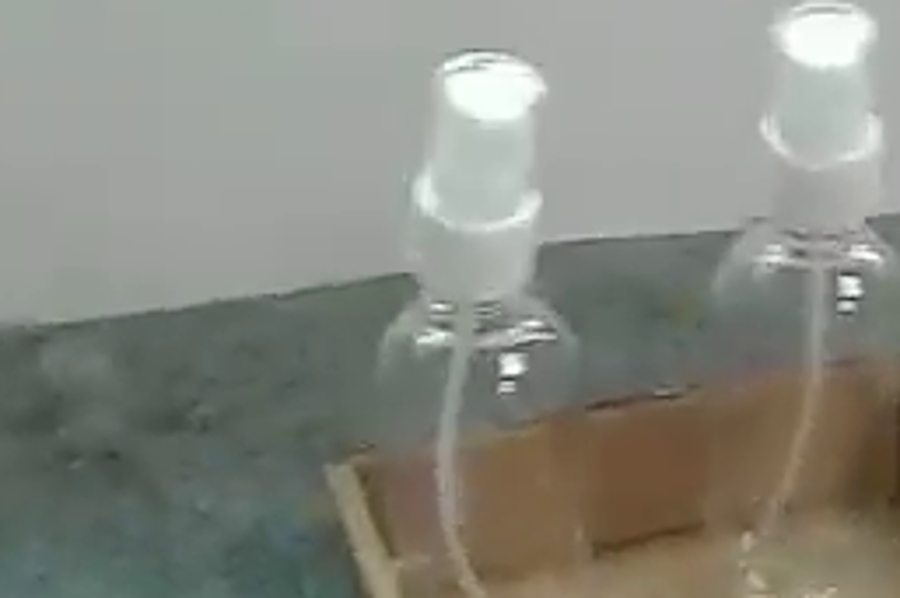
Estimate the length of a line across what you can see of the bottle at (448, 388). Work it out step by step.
Physical size ≈ 3.9 cm
Edges: (375, 391), (574, 383)
Apparent size = √((574 - 375)² + (391 - 383)²) = 199 px
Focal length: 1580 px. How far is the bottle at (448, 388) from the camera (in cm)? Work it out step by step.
Distance from the camera = focal length × physical size / apparent size = 1580 × 3.9 / 199 = 31.0 cm
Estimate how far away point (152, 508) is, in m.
0.409
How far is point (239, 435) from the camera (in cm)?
43.6
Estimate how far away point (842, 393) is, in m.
0.345
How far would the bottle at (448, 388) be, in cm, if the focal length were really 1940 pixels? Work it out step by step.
Distance from the camera = focal length × physical size / apparent size = 1940 × 3.9 / 199 = 38.0 cm
